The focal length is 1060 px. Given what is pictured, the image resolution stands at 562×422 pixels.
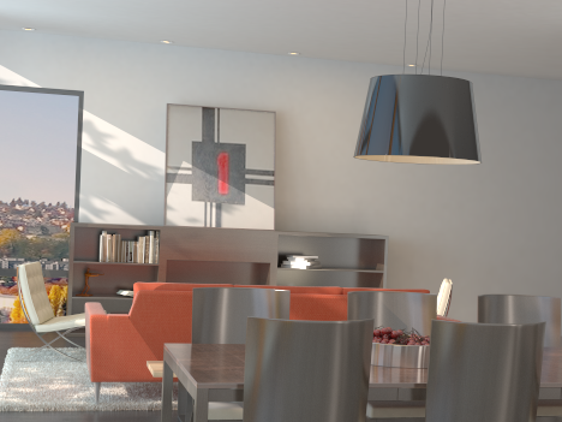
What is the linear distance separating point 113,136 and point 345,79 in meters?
2.70

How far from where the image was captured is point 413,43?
10853mm

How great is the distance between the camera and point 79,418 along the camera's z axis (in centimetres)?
679

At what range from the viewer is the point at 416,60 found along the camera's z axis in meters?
12.0

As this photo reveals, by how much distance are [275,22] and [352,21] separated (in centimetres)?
77

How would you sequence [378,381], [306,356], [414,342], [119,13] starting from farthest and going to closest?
[119,13]
[414,342]
[378,381]
[306,356]

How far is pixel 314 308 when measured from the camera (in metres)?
7.29

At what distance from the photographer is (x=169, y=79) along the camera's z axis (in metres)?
11.9

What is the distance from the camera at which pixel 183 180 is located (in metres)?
11.7

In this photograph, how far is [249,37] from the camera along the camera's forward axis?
1111 cm

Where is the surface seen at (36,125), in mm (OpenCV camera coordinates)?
(-2597, -907, 11712)

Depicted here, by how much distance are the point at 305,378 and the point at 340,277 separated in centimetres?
846

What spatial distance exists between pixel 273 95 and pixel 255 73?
1.03 feet

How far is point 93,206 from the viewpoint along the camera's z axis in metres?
11.8

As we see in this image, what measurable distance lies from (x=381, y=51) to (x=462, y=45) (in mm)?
1041

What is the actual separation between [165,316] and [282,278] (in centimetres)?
501

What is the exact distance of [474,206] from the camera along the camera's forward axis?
1268 cm

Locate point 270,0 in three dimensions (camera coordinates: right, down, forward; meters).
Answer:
(-0.08, -1.78, 9.12)

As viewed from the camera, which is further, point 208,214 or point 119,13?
point 208,214

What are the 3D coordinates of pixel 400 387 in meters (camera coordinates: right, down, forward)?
(0.46, 0.67, 4.03)

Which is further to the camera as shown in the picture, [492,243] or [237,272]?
[492,243]

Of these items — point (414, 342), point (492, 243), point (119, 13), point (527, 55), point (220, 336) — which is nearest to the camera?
point (414, 342)

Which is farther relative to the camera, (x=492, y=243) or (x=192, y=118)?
(x=492, y=243)
